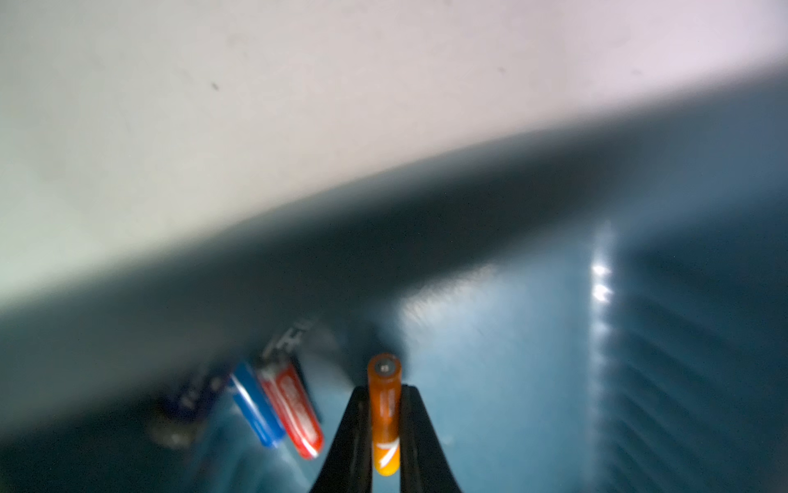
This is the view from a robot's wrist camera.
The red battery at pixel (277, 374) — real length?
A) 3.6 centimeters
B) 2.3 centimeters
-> A
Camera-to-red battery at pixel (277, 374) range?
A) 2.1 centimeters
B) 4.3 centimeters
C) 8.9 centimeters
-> C
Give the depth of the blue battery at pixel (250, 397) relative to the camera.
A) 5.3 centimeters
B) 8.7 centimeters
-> B
